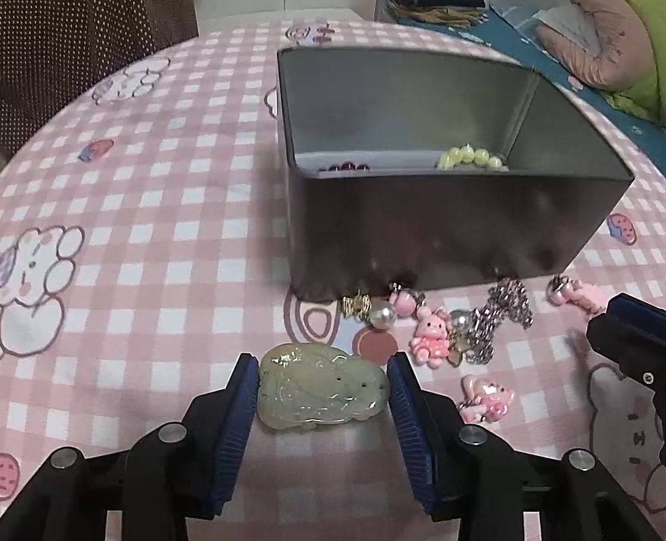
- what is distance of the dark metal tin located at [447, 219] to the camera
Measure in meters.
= 0.124
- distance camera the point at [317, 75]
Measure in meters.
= 0.164
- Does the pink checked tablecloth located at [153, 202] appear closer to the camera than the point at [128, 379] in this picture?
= No
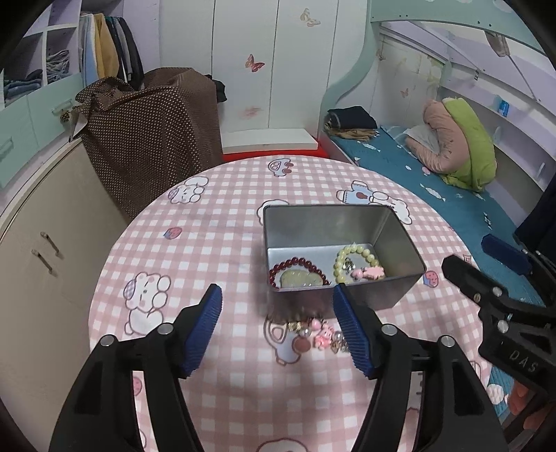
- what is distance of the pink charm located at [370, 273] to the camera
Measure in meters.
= 0.226
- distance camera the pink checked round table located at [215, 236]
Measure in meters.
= 0.269
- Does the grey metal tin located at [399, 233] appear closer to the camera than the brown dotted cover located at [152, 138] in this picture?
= Yes
